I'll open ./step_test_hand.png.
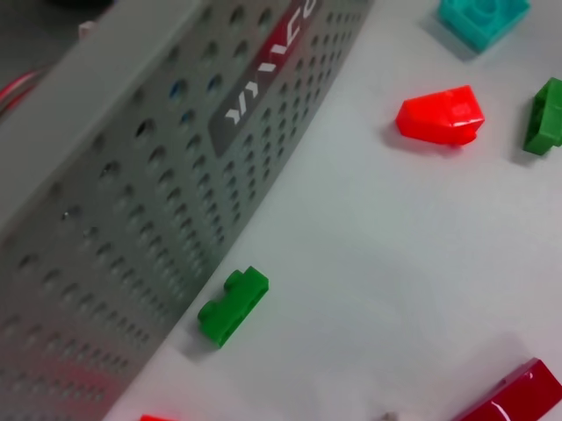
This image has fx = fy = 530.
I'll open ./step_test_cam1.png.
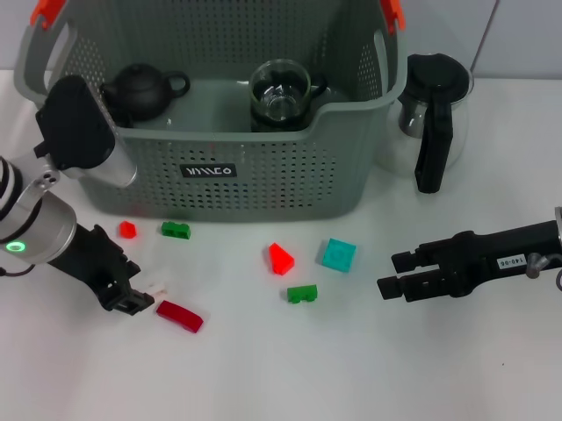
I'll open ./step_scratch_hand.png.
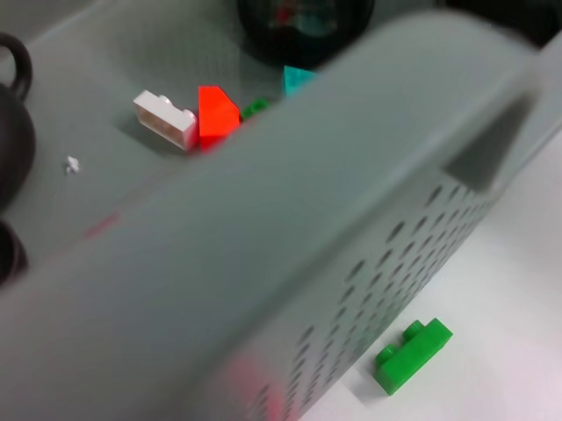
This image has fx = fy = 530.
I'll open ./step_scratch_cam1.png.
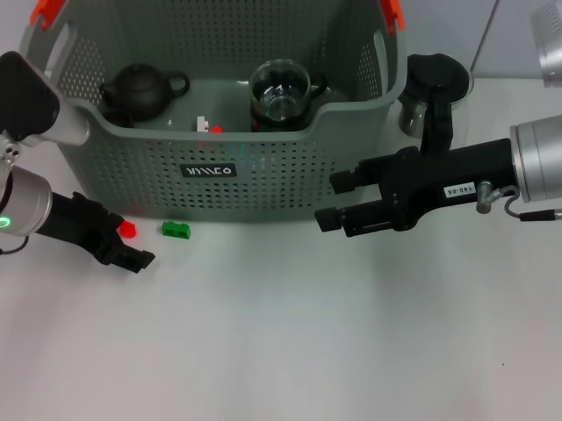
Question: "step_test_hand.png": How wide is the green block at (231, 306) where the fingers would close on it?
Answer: 1.3 cm

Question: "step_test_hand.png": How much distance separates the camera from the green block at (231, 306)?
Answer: 20.7 cm

